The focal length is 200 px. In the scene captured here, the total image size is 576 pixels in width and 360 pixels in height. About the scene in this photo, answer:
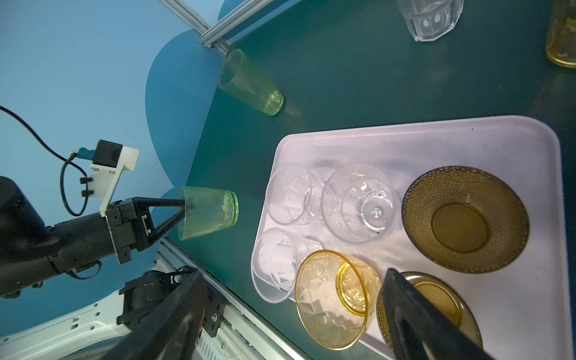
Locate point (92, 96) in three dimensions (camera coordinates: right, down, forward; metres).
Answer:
(-0.531, -0.187, 0.547)

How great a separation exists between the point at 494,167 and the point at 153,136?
78.7cm

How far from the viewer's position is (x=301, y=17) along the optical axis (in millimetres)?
548

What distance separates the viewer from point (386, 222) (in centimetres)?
27.5

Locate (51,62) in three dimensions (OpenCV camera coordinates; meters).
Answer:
(-0.580, -0.246, 0.494)

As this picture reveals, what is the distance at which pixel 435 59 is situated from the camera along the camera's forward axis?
0.981ft

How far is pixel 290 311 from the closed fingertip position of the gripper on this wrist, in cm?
28.5

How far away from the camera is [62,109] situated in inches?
20.17

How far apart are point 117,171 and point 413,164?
394 mm

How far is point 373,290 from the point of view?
8.05 inches

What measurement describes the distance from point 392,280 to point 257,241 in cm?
35.2

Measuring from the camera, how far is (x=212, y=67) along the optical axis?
0.77 metres

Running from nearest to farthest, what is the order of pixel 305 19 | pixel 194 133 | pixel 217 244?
pixel 217 244 < pixel 305 19 < pixel 194 133

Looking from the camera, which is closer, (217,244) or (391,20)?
(391,20)

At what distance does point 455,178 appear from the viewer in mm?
182

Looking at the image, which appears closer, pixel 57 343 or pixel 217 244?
pixel 57 343

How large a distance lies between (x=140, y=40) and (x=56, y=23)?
0.561ft

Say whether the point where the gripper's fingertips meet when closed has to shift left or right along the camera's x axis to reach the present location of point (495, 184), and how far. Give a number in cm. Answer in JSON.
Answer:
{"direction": "right", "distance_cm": 15.7}

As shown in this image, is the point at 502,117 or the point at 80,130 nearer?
the point at 502,117

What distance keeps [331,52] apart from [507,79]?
11.52 inches

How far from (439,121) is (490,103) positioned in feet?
0.18

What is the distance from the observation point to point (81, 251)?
245 mm

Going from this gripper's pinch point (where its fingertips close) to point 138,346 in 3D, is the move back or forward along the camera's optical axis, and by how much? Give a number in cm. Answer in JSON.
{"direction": "back", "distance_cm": 3.7}

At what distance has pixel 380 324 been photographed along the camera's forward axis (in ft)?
0.61

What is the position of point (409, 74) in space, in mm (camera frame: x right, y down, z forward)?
(192, -141, 318)

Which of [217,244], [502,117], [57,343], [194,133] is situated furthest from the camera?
[194,133]

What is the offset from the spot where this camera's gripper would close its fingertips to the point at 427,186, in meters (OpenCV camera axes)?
(0.135, -0.036, 0.100)
